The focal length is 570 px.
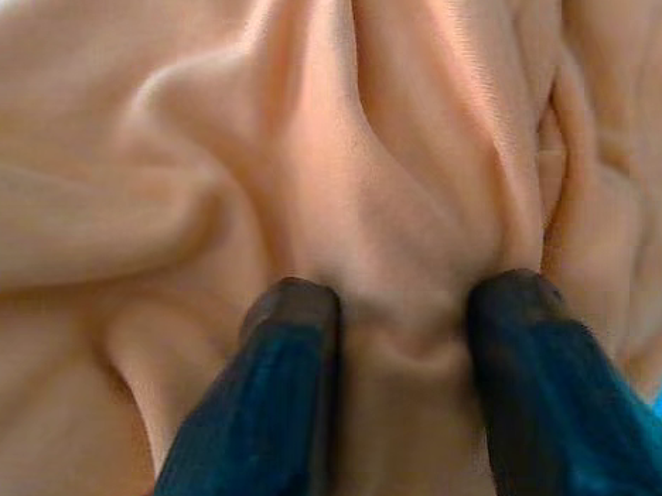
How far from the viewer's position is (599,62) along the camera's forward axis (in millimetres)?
109

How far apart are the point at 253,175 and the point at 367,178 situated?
0.02 m

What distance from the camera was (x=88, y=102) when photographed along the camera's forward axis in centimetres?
10.3

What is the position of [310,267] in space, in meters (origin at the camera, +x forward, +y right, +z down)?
(0.095, -0.003, 0.003)

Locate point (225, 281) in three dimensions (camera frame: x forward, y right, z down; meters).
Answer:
(0.098, -0.018, 0.006)

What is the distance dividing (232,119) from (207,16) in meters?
0.02

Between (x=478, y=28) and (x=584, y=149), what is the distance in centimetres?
3.0

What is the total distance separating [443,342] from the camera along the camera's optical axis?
0.09m

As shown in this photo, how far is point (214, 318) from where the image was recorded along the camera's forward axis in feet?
0.32

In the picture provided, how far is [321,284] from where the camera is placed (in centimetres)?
9.4

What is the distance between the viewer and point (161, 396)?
92 millimetres

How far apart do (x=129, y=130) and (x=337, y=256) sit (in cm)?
4.2

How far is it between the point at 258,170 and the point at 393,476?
56mm

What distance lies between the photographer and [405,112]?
0.314 feet

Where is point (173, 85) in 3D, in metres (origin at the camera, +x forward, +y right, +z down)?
(0.103, -0.028, -0.029)

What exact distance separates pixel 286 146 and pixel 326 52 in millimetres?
19

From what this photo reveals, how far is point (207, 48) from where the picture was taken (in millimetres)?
107

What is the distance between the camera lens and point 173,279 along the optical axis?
0.10 metres
